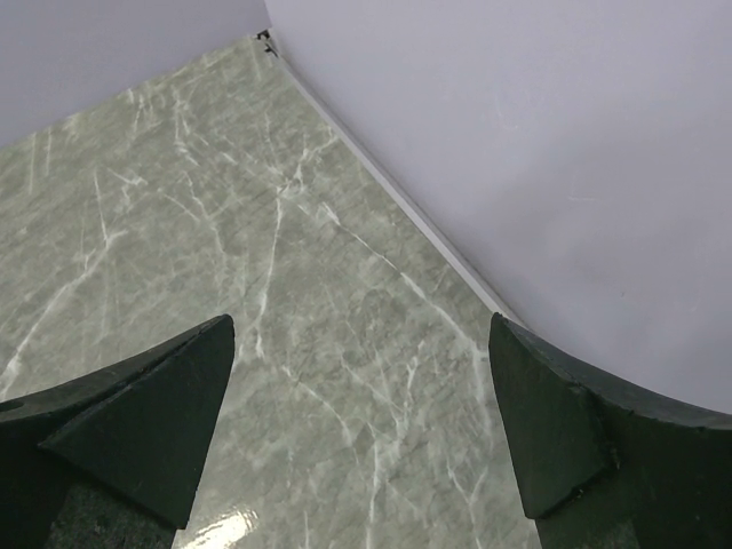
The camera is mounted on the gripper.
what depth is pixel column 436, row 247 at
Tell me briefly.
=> 423mm or so.
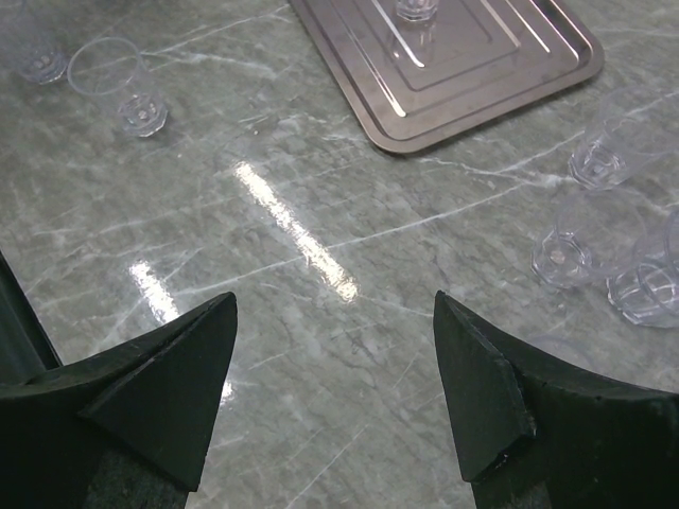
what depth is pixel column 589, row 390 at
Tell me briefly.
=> 64mm or so.
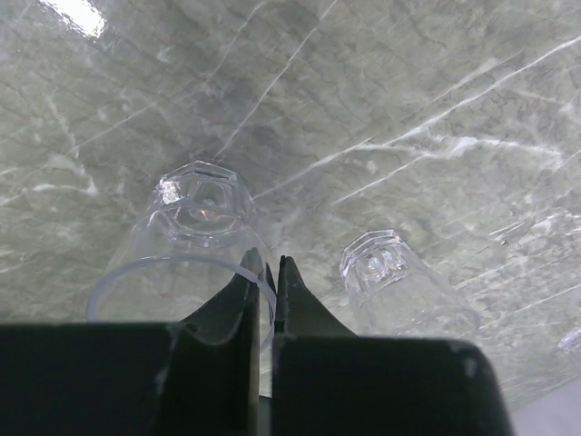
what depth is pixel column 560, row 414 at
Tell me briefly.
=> 666mm or so.
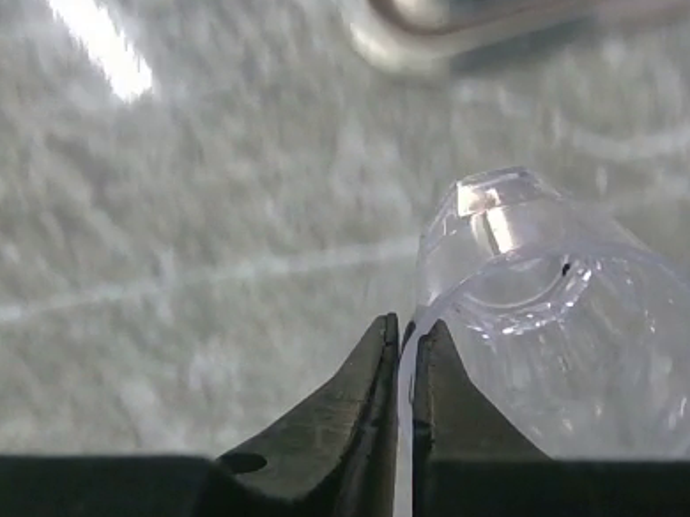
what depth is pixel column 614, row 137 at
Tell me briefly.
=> 266mm or so.
